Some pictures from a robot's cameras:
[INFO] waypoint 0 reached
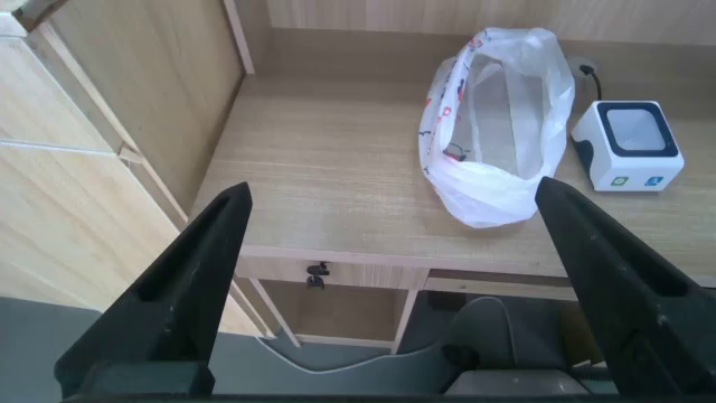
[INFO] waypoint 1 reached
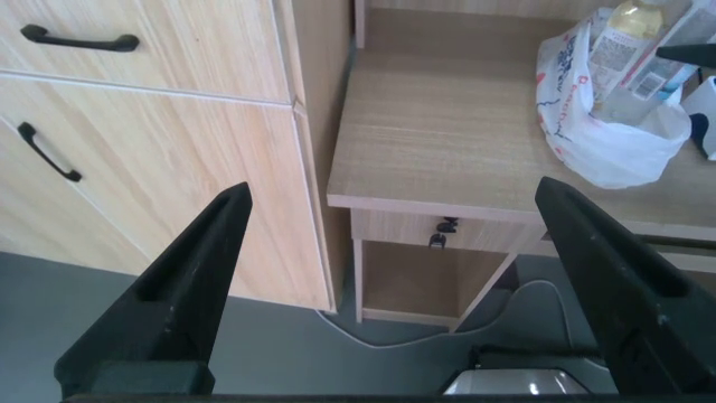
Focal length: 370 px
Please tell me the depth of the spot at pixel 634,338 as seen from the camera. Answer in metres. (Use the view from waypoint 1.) I'd say 0.083 m.
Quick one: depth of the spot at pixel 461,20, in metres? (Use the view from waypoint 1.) About 0.737 m.
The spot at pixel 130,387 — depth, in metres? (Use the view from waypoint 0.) Estimated at 0.064 m.
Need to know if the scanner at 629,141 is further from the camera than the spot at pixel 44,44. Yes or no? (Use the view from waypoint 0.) yes
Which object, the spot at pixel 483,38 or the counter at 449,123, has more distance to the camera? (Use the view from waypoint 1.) Probably the spot at pixel 483,38.
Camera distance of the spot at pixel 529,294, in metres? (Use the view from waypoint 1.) I'd estimate 1.169 m.
